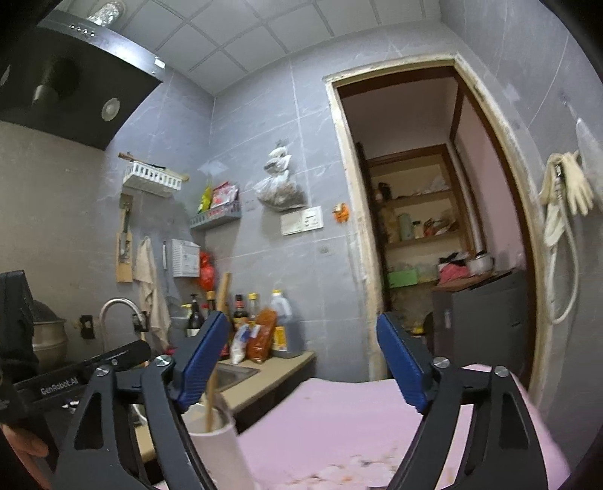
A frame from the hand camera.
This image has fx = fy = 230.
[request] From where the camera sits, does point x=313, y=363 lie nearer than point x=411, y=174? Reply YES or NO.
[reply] YES
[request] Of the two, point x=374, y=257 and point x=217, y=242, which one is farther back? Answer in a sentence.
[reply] Point x=217, y=242, it's more distant.
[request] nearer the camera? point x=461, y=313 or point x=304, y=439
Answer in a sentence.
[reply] That would be point x=304, y=439.
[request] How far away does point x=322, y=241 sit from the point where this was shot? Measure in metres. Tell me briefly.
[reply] Approximately 0.855 m.
